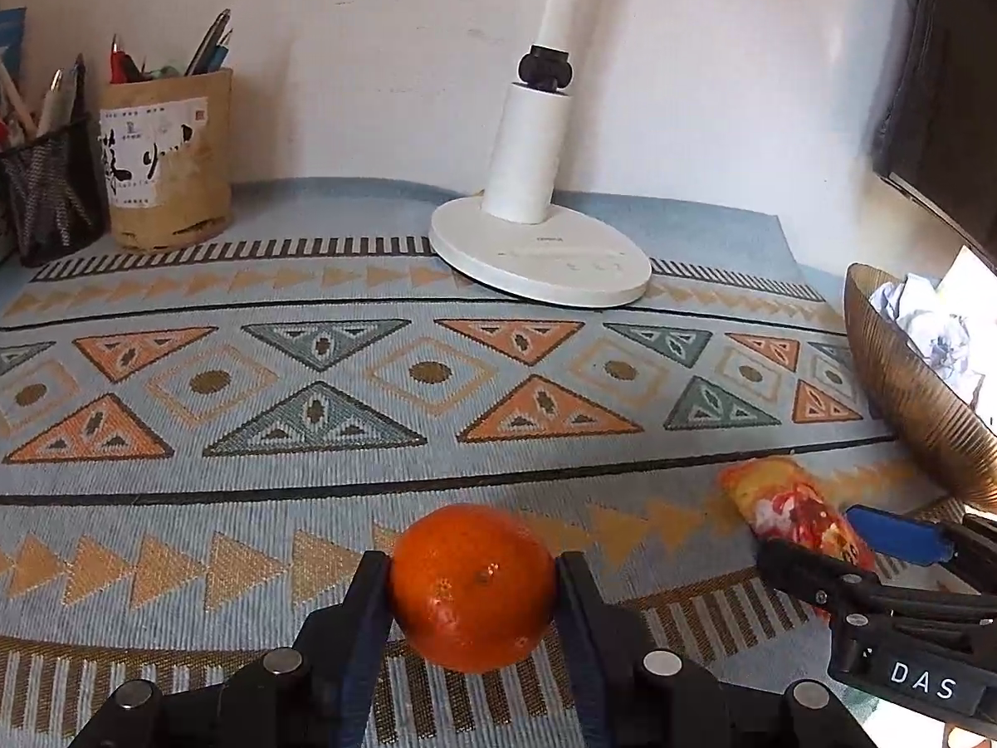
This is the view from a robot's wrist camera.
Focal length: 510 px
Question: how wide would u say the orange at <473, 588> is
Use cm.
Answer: 4 cm

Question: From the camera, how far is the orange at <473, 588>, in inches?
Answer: 4 in

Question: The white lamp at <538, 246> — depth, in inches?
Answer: 13 in

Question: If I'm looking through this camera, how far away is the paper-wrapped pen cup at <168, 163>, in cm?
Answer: 25 cm

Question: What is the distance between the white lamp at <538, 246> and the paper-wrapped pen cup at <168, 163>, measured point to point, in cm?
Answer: 25 cm

